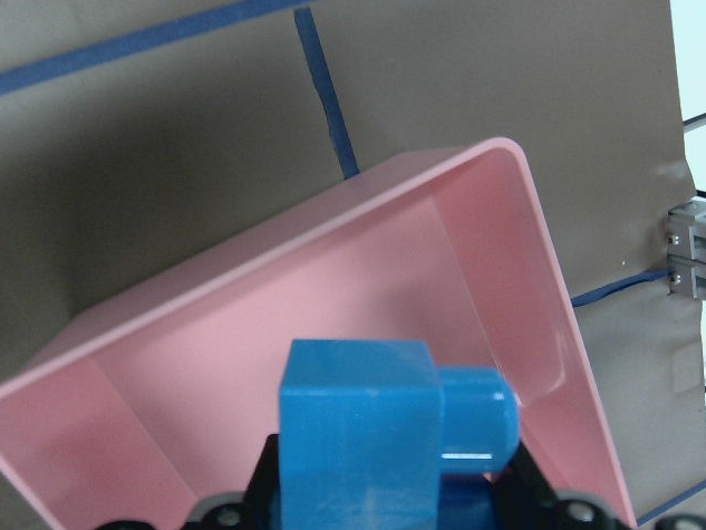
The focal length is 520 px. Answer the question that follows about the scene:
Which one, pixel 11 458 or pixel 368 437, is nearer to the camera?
pixel 368 437

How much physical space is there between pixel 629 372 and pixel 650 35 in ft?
0.816

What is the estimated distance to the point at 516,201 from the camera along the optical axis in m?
0.237

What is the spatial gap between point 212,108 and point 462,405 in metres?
0.221

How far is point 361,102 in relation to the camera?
0.990ft

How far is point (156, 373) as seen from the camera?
0.307 m

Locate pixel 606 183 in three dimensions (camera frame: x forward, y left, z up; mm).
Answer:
(359, -176, 57)

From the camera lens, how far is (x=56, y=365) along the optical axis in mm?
191

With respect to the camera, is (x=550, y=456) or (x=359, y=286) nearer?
(x=359, y=286)

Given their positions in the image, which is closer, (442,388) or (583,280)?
(442,388)

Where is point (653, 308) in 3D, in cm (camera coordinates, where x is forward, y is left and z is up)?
(39.8, -23.2, -3.4)

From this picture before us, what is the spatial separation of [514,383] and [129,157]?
284mm

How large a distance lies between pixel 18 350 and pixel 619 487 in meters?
0.346

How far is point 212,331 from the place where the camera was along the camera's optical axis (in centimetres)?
31.0

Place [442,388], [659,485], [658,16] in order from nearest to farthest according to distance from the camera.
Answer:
1. [442,388]
2. [658,16]
3. [659,485]

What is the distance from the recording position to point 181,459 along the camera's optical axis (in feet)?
1.068

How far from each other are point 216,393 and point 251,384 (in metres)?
0.021

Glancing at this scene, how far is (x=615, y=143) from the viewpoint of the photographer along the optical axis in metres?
0.353

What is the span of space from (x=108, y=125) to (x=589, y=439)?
316 mm

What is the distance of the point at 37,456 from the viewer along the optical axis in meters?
0.211

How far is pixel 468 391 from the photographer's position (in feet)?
0.420

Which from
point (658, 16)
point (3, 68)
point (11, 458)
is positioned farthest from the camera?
point (658, 16)

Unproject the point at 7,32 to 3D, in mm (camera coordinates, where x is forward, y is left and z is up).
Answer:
(249, 166, 112)
